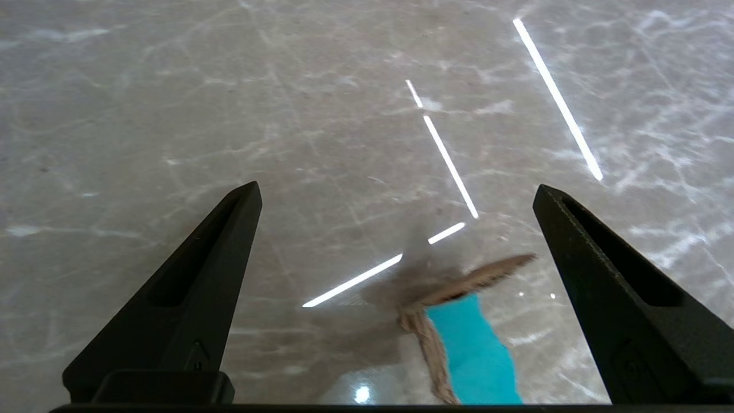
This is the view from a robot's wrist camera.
**In three-dimensional space, how far apart are the cardboard scrap seen at 471,321 and point 46,314?**
About 15.8cm apart.

**Distance, point 57,336 to point 281,394?**
Estimated: 7.8cm.

**Check: the cardboard scrap seen at 471,321 nearer than 31cm to camera?**
yes

**What's the distance to point 218,127 from the camera position?**
15.6cm from the camera.

**Report the depth value at point 601,316.**
Point 601,316 sits about 8.6cm away.

**How much more distant from the viewpoint is point 563,169 than point 281,394?**
Around 6.0cm, I think.

